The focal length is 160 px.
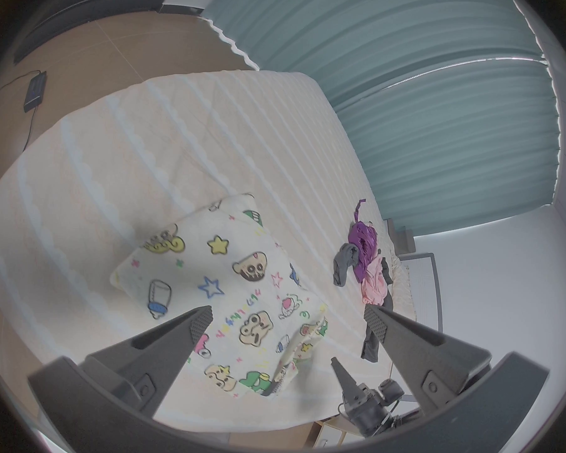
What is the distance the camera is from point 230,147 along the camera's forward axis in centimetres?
27.0

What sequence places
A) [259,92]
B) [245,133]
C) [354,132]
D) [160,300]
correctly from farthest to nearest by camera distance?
[354,132] → [259,92] → [245,133] → [160,300]

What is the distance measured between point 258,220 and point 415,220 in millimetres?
2144

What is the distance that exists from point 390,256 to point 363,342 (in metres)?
1.00

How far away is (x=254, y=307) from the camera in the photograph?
0.628ft

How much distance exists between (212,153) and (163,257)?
0.18 metres

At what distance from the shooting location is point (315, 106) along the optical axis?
69.0cm

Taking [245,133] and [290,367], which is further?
[245,133]

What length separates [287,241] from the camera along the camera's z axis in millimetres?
329

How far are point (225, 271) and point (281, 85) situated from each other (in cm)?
64.8

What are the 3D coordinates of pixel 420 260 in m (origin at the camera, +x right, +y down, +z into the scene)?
(1.550, 0.376, 1.452)

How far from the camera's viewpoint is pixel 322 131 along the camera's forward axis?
0.66 meters

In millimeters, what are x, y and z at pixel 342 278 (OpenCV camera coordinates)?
(171, 148, 435)

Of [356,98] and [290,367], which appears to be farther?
[356,98]

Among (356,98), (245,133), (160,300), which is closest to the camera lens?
(160,300)

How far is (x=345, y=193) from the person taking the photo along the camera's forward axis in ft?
2.18

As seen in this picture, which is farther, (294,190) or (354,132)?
(354,132)

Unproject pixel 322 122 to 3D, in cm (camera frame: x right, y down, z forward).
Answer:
(18.6, -50.0, 68.5)

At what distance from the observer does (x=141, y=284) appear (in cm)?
11.7

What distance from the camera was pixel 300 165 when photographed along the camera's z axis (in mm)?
431

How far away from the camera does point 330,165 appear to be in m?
0.61

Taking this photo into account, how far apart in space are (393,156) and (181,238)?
1.66 m

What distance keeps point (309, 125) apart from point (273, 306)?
1.995 ft
